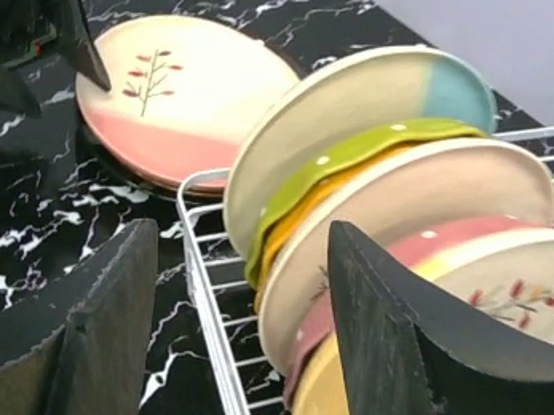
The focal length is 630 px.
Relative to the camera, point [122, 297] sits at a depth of 0.109 meters.
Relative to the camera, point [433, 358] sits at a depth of 0.073 meters.
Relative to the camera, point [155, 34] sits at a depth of 0.566 meters.
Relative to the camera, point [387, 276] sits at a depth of 0.107 meters.
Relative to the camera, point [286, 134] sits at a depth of 0.389 meters.
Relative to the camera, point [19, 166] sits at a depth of 0.515 meters.
